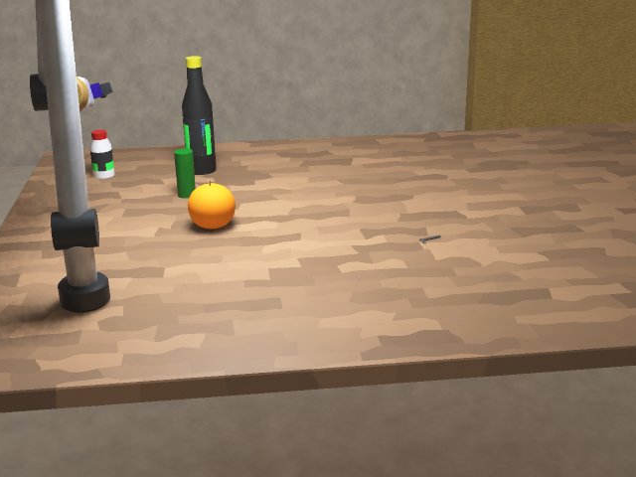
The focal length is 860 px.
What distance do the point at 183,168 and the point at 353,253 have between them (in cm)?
40.7

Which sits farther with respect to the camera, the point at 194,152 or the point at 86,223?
the point at 194,152

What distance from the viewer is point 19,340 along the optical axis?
1.128 meters

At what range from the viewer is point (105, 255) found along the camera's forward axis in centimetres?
137.2

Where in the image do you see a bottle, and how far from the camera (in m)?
[198,119], 1.683 m

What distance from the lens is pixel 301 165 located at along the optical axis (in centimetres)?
177.2

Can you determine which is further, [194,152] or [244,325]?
[194,152]

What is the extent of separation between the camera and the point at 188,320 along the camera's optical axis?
117.1 cm

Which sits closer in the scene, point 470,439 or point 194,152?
point 194,152

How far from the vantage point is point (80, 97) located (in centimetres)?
133.7

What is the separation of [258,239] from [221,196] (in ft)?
0.321

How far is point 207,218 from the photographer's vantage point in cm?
142.8

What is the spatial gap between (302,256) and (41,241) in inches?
17.57

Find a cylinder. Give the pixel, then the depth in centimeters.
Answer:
[184, 172], 158.6 centimeters

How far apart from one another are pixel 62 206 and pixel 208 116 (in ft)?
1.910

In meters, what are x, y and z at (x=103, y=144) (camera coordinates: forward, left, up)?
(1.698, 0.427, 0.187)

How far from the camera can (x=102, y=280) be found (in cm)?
121.0

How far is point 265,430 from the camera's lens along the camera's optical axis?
202.6 centimetres

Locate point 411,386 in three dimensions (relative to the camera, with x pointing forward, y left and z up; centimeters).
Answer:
(219.1, -24.0, -37.7)
